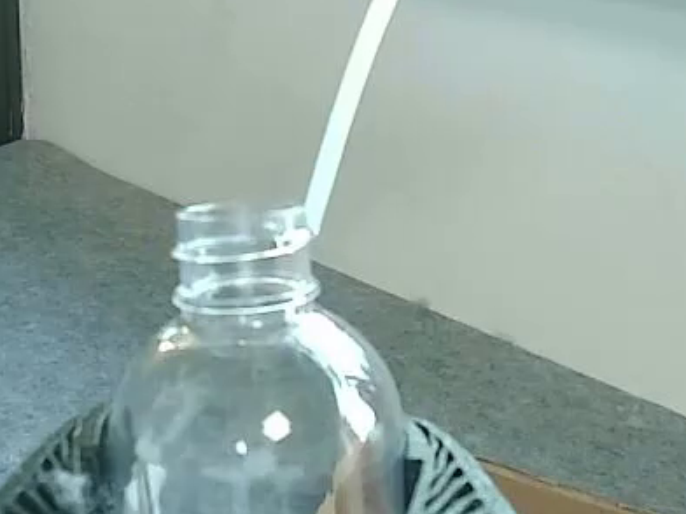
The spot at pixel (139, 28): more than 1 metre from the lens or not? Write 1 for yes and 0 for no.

0

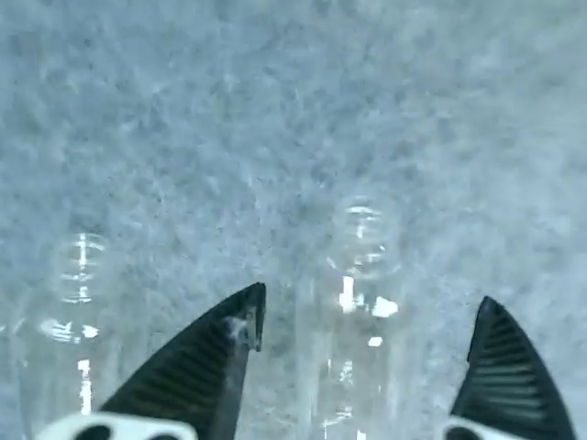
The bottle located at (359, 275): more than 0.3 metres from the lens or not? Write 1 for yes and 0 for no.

0

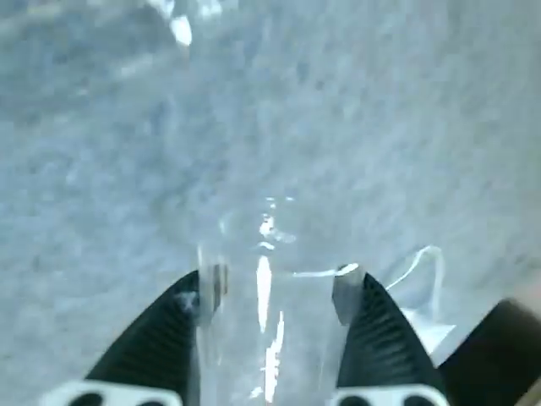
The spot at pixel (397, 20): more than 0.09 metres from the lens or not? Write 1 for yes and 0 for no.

1

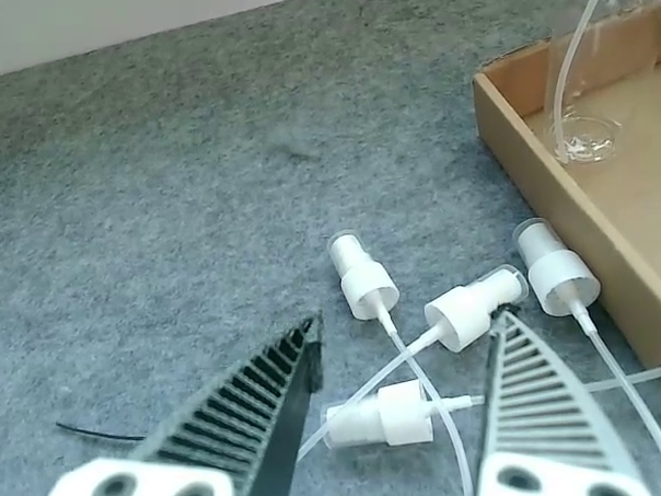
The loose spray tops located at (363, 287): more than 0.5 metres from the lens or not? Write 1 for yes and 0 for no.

0

